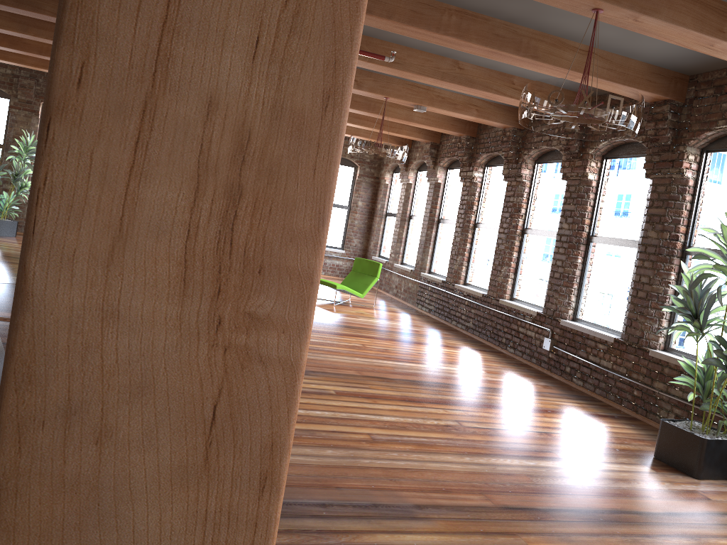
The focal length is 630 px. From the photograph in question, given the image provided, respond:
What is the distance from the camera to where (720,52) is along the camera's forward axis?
15.2ft

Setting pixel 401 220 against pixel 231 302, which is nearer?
pixel 231 302

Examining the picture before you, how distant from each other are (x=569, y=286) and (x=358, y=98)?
4320mm

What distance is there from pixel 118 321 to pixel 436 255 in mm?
11128

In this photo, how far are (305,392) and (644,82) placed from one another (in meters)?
4.28

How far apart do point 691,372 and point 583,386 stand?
1964 millimetres

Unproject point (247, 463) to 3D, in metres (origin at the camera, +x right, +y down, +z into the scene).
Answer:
(-0.12, 0.23, 0.67)

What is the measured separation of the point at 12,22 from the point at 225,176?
9277mm

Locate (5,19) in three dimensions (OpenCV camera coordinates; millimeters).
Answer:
(-4683, -2929, 8223)

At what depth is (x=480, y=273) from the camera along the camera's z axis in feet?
32.6

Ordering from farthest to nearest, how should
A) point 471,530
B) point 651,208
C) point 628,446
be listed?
point 651,208 → point 628,446 → point 471,530

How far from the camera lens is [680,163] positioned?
6089mm

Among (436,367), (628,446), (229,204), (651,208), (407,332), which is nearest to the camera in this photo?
(229,204)

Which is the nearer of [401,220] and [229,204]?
[229,204]

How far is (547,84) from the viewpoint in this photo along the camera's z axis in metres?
4.03

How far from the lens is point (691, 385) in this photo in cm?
509

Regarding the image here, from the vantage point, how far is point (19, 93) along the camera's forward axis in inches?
491

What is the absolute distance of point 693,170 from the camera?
612cm

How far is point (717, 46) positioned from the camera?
454 centimetres

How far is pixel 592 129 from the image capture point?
4.59 meters

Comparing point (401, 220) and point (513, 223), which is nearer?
point (513, 223)

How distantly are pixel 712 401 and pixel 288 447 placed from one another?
17.0 ft

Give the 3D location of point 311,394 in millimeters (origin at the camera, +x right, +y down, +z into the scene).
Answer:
(-419, 1218, 5054)
